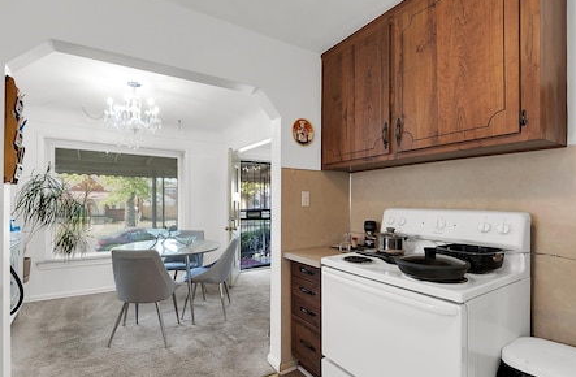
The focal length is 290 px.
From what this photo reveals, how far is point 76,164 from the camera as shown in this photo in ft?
12.1

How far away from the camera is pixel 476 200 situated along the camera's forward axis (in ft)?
6.00

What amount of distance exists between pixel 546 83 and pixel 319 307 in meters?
1.62

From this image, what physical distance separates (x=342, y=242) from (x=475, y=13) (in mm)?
1551

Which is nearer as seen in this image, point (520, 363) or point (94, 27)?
point (520, 363)

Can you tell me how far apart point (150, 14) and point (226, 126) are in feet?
9.04

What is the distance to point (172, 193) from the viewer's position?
176 inches

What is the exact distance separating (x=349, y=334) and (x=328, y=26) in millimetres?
1983

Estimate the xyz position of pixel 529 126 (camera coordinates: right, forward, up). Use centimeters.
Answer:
(102, 138, 25)

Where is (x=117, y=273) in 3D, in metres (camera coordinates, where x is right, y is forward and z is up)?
(-1.42, 2.22, -0.71)

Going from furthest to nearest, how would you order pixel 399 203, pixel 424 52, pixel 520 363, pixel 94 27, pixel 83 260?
pixel 83 260 → pixel 399 203 → pixel 424 52 → pixel 94 27 → pixel 520 363

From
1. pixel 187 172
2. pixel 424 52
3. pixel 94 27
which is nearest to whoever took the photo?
pixel 94 27

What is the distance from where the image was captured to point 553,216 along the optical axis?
1555mm

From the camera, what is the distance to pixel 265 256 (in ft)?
18.1

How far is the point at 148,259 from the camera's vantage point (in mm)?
2175

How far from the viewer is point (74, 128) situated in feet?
11.8

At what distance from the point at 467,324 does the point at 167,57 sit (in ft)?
6.58

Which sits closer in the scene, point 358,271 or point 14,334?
point 358,271

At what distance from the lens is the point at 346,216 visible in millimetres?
2566

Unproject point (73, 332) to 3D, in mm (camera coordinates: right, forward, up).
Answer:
(-2048, 2471, -1370)

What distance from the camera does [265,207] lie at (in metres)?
5.42

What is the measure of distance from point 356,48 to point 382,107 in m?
0.51

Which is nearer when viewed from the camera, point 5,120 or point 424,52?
point 5,120
